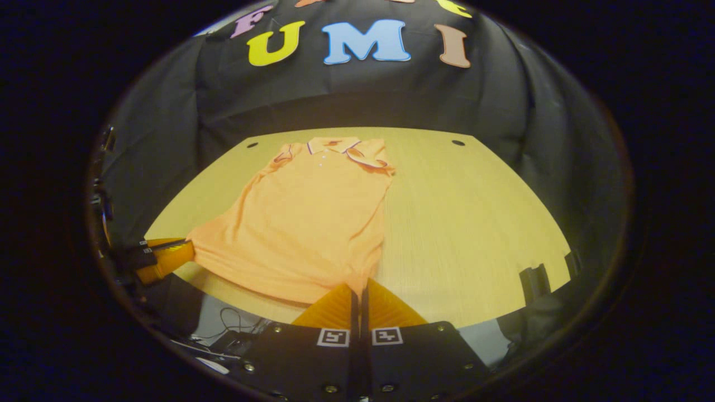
Give the depth of the point at (454, 277) relative to the camera. Use mm. About 195 mm.
Less than 900 mm between the lens and the point at (433, 152)? Reply YES or NO. YES.
closest to cam between the point at (477, 115) and the point at (396, 154)? The point at (396, 154).
How do the point at (382, 148) and the point at (445, 172) compare, which is closer to the camera? The point at (445, 172).
Report the point-to-point distance between the point at (348, 113) and the point at (454, 277). Use mm. About 734 mm.
At what distance from the camera does the point at (348, 113) appear in mm? About 653 mm.
